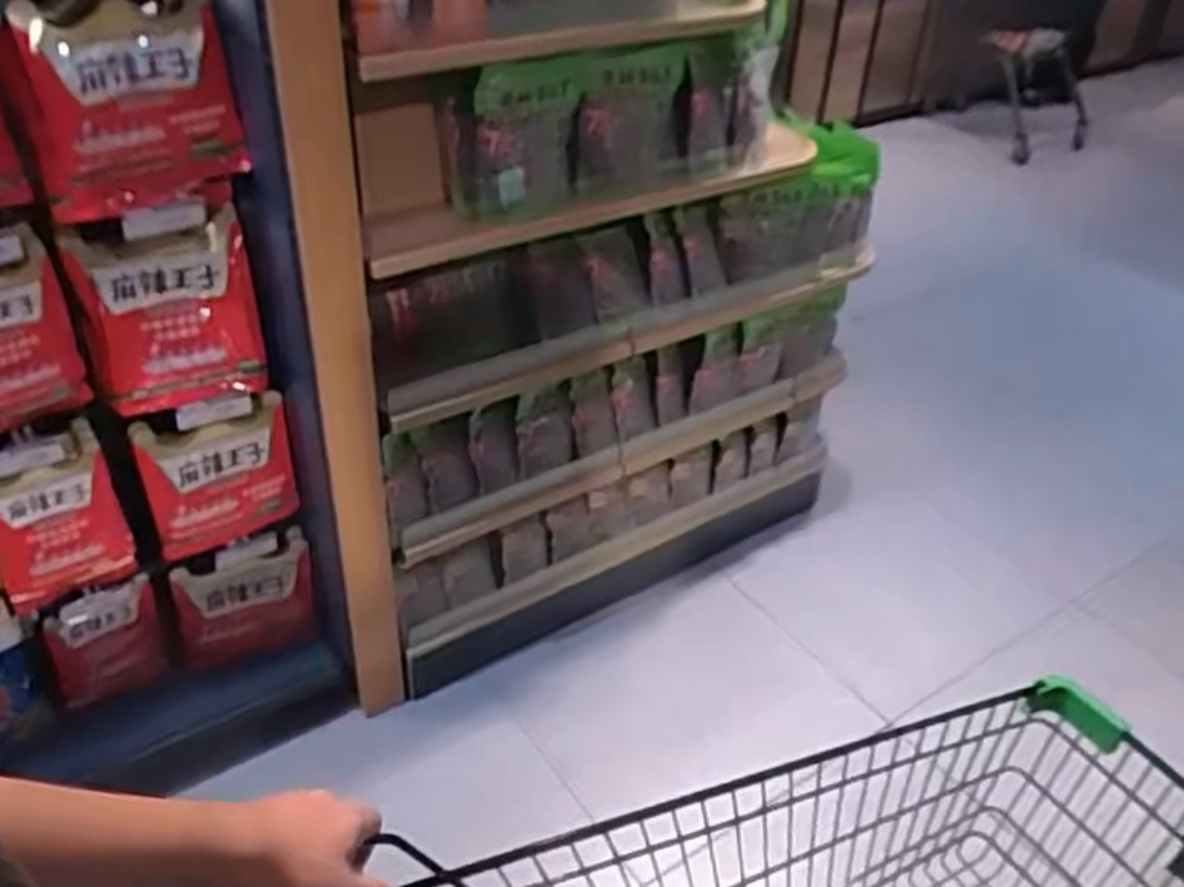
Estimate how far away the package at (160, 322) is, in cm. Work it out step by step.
Edge pixels: (99, 233), (137, 416)
Real size ≈ 29.2 cm
Apparent size = √((137 − 99)² + (416 − 233)²) = 187 px
Focal length ≈ 960 px
Distance = focal length × real size / apparent size = 960 × 29.2 / 187 = 149.9 cm
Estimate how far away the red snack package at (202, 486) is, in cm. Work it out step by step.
Edge pixels: (144, 492), (292, 458)
Real size ≈ 25.4 cm
Apparent size = √((292 − 144)² + (492 − 458)²) = 152 px
Distance = focal length × real size / apparent size = 960 × 25.4 / 152 = 160.4 cm
